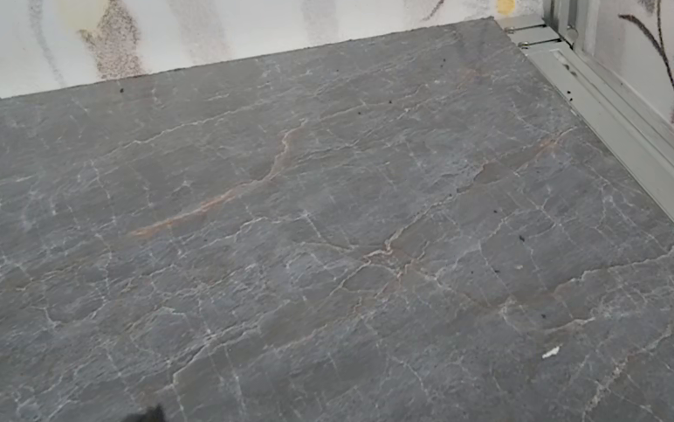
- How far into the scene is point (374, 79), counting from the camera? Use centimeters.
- ~42.6 cm
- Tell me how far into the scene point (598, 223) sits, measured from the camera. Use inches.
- ~11.5 in
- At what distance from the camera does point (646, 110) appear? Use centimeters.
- ~42.9 cm
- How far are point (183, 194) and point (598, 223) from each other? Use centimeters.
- ~23.0 cm
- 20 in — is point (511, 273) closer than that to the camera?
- yep
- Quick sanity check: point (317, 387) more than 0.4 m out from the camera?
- nope
